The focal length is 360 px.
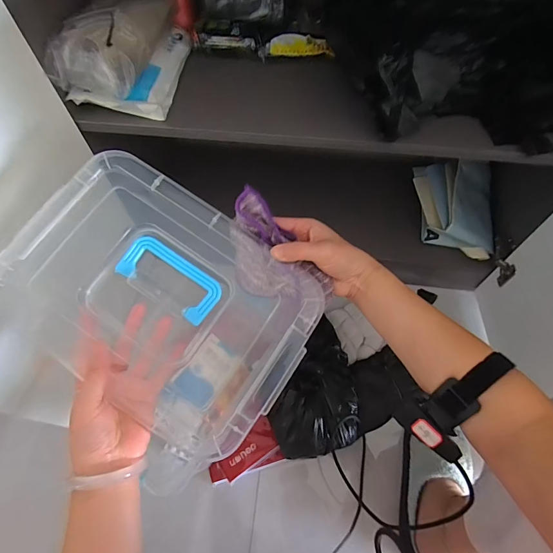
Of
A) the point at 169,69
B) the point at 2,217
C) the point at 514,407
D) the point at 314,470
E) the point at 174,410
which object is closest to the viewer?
the point at 514,407

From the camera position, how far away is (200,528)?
2.044 feet

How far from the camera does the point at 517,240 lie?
0.686 meters

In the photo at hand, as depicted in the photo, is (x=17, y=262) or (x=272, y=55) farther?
(x=272, y=55)

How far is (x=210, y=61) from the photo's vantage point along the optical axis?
24.35 inches

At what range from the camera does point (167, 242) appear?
15.93 inches

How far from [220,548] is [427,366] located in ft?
1.682

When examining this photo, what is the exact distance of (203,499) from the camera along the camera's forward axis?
0.639 metres

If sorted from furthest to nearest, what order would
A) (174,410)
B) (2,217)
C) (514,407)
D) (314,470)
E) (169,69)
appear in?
(314,470) → (174,410) → (169,69) → (2,217) → (514,407)

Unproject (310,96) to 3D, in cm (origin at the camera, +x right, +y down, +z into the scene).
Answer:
(5.8, -31.1, 62.0)

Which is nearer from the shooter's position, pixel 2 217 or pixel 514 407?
pixel 514 407

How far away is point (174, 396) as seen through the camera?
0.671 meters

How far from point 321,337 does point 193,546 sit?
41.5 centimetres

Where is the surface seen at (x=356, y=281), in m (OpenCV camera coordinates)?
(0.092, 0.006, 0.414)

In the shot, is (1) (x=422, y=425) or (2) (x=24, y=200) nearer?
(1) (x=422, y=425)

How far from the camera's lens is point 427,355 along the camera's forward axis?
1.198 feet

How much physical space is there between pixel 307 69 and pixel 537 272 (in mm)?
522

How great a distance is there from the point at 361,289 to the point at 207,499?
19.56 inches

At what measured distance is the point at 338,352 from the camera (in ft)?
2.255

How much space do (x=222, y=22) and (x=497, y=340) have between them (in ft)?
2.512

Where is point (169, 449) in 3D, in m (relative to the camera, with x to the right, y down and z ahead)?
(-0.192, 0.311, 0.646)

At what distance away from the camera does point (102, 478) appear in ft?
1.059

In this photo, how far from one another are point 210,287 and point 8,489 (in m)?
0.811
